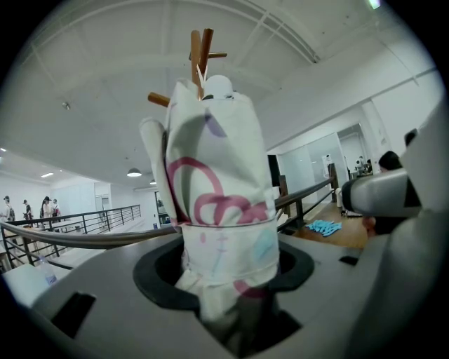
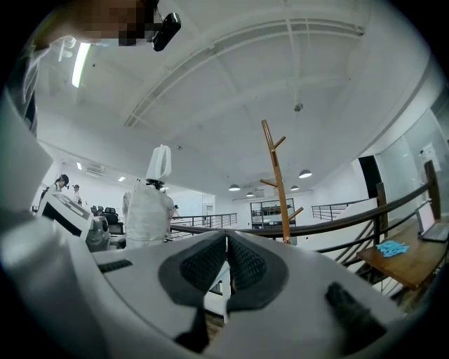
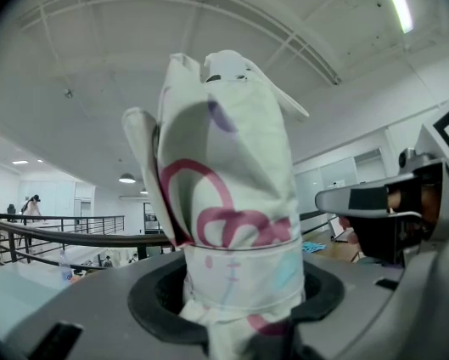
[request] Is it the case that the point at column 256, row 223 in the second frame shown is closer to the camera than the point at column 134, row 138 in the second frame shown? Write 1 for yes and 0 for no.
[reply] 0
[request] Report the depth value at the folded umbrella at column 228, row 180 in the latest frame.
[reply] The depth of the folded umbrella at column 228, row 180 in the latest frame is 6 centimetres.
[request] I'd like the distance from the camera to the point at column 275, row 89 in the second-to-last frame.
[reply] Along the camera's viewing axis, the point at column 275, row 89 in the second-to-last frame is 191 centimetres out.
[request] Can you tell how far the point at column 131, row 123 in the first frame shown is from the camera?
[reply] From where the picture was taken, the point at column 131, row 123 in the first frame shown is about 231 centimetres away.
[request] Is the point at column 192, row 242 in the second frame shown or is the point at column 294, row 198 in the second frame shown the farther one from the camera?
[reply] Seen from the camera, of the point at column 192, row 242 in the second frame shown and the point at column 294, row 198 in the second frame shown the further one is the point at column 294, row 198 in the second frame shown.
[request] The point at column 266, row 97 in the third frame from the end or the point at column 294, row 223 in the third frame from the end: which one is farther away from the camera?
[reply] Out of the point at column 266, row 97 in the third frame from the end and the point at column 294, row 223 in the third frame from the end, the one further from the camera is the point at column 266, row 97 in the third frame from the end.
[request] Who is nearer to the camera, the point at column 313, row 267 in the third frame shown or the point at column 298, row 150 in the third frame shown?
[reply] Looking at the point at column 313, row 267 in the third frame shown and the point at column 298, row 150 in the third frame shown, the camera sits closer to the point at column 313, row 267 in the third frame shown.
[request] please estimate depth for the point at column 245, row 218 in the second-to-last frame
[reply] The camera is separated from the point at column 245, row 218 in the second-to-last frame by 763 centimetres.
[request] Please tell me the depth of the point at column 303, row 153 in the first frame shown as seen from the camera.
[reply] The depth of the point at column 303, row 153 in the first frame shown is 387 centimetres.
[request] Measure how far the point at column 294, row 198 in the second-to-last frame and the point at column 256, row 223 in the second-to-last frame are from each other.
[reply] A string stretched from the point at column 294, row 198 in the second-to-last frame to the point at column 256, row 223 in the second-to-last frame would measure 327 centimetres.
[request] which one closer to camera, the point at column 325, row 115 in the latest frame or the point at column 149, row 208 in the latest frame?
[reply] When the point at column 325, row 115 in the latest frame and the point at column 149, row 208 in the latest frame are compared by distance to the camera, the closer is the point at column 325, row 115 in the latest frame.
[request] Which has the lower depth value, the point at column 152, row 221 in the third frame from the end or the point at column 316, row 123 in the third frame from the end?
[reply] In the depth comparison of the point at column 152, row 221 in the third frame from the end and the point at column 316, row 123 in the third frame from the end, the closer one is the point at column 316, row 123 in the third frame from the end.
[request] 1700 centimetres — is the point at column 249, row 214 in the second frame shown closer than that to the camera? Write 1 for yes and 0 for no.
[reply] 1
